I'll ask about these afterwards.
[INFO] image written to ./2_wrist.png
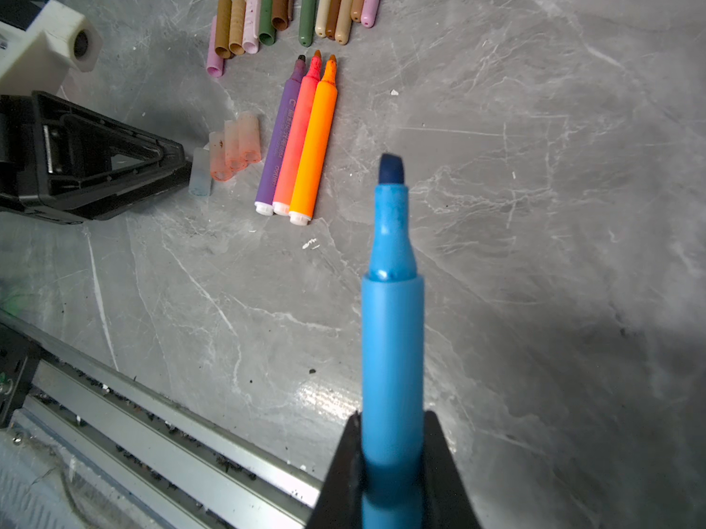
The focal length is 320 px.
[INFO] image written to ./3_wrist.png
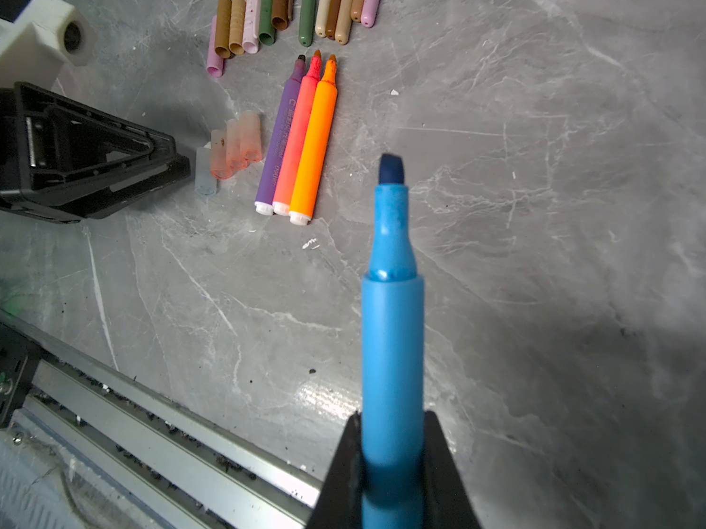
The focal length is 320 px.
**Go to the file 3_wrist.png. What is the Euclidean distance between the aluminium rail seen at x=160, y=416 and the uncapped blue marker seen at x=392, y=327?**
0.255 m.

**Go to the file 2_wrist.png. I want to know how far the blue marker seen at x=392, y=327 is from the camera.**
0.067 m.

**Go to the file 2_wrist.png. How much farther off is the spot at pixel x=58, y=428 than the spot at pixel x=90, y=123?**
0.076 m.

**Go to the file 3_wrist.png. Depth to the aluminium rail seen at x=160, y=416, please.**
0.255 m.

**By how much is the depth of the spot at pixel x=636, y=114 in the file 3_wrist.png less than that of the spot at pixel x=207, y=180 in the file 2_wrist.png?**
0.143 m.

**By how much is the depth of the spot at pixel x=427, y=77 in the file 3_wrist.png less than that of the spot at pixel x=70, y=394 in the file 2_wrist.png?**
0.107 m.

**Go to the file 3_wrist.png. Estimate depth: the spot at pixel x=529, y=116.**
0.167 m.

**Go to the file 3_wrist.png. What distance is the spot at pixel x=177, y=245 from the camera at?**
0.288 m.

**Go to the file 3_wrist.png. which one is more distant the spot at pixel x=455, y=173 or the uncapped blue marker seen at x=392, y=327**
The spot at pixel x=455, y=173.

